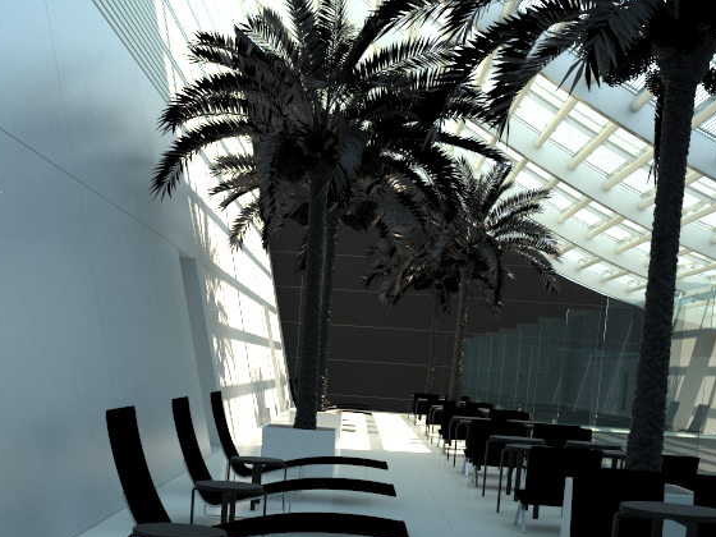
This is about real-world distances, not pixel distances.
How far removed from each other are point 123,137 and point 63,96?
3052 mm

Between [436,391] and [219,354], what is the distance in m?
20.4

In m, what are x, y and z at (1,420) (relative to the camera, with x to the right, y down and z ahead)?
(-2.47, 1.02, 7.58)

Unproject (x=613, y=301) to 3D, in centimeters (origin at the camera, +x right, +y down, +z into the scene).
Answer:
(334, 46, 1513)

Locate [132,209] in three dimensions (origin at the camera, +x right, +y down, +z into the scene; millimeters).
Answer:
(-2830, -727, 14307)

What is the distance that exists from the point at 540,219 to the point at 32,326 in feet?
86.8

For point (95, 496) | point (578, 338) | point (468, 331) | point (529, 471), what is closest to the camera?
point (95, 496)

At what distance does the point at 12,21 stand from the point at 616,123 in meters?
14.2

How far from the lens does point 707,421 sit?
470 inches

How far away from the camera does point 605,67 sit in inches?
336

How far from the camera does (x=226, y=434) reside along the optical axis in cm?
1290

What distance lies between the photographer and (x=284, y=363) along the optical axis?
127 ft

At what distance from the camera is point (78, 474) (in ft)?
30.4

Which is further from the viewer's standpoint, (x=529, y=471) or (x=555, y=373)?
(x=555, y=373)

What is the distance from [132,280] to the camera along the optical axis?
1341cm

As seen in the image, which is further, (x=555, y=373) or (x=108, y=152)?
(x=555, y=373)

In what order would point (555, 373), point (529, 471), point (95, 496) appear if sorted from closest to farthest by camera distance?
1. point (95, 496)
2. point (529, 471)
3. point (555, 373)

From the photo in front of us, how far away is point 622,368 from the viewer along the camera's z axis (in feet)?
49.4

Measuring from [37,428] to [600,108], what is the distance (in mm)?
15704

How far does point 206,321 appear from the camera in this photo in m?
19.6

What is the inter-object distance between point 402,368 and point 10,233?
3196 centimetres

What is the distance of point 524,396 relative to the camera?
2348 centimetres

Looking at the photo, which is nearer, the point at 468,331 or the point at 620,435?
the point at 620,435
